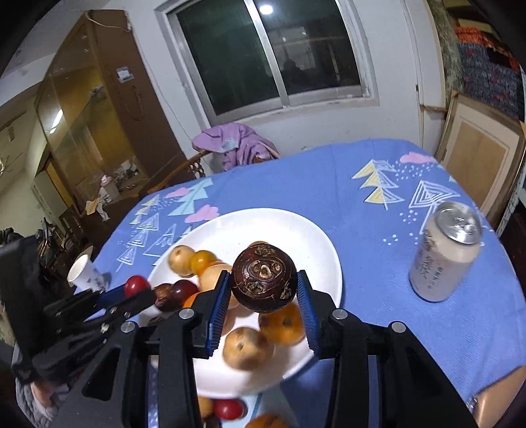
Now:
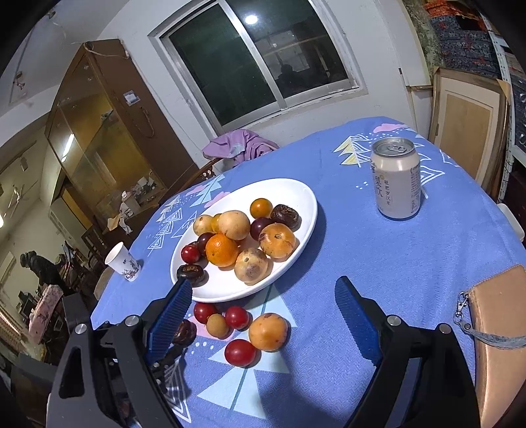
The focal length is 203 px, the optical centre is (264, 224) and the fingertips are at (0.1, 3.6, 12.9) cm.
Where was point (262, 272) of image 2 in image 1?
[260, 362]
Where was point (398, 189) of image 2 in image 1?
[449, 279]
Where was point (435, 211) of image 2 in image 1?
[469, 295]
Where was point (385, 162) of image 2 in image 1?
[446, 244]
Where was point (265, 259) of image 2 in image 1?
[266, 348]
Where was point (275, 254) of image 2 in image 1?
[279, 342]
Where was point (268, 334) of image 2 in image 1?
out of view
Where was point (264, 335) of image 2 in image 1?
out of view
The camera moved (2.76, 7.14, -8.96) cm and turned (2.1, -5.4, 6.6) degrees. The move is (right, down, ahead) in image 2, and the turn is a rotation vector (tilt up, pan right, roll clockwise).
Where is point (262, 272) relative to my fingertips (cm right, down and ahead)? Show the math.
In image 1: (260, 362)
Lens distortion: too large to triangulate
Depth ~ 23.4 cm
Right of the camera = (x - centre x) * depth / focal length = (262 - 264) * 23.4 / 203 = -0.2 cm
Down from the camera = (y - centre y) * depth / focal length = (272 - 224) * 23.4 / 203 = 5.5 cm
From the fingertips = (right, down, depth) - fingertips = (-0.2, 5.5, 23.4) - (0.1, 3.6, 12.9) = (-0.3, 1.9, 10.5) cm
Between the fingers? no
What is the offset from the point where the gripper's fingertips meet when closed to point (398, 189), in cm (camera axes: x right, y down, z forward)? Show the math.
In image 1: (449, 279)
Lens distortion: too large to triangulate
Depth ~ 19.0 cm
Right of the camera ~ 15.1 cm
Down from the camera ~ -4.0 cm
From the fingertips = (right, down, depth) - fingertips = (15.1, -4.0, 19.0) - (0.1, 3.6, 12.9) = (15.0, -7.6, 6.1) cm
Between the fingers? no
